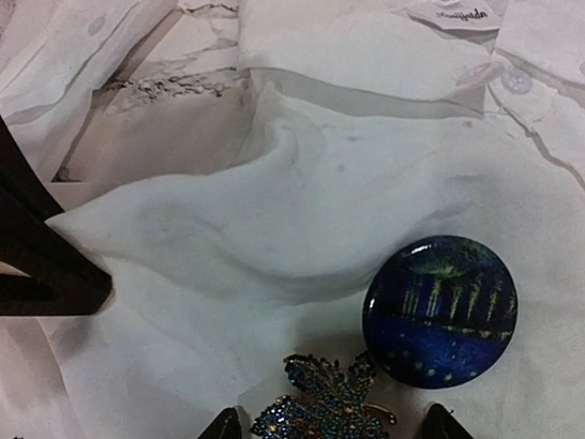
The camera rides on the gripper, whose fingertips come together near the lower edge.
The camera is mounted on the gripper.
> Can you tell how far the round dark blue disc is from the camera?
0.089 meters
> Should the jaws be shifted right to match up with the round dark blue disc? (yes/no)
yes
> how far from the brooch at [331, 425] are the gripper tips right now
0.004 meters
